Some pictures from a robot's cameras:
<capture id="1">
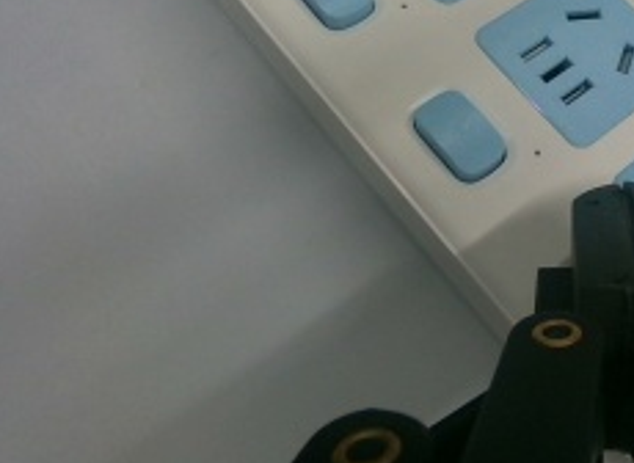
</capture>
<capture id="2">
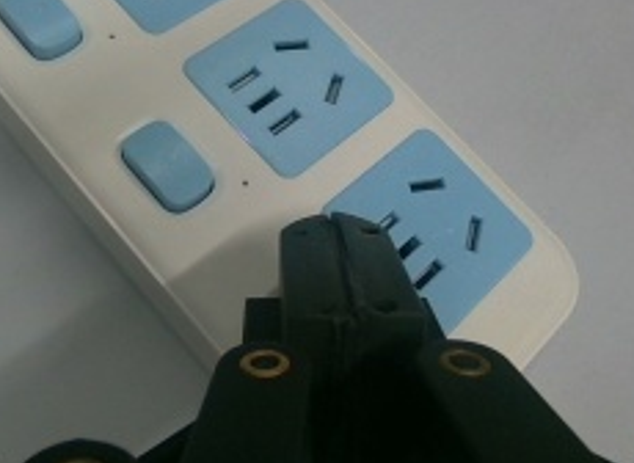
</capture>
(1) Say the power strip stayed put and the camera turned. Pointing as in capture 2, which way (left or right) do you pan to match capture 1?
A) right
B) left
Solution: B
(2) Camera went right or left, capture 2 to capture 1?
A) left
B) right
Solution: A
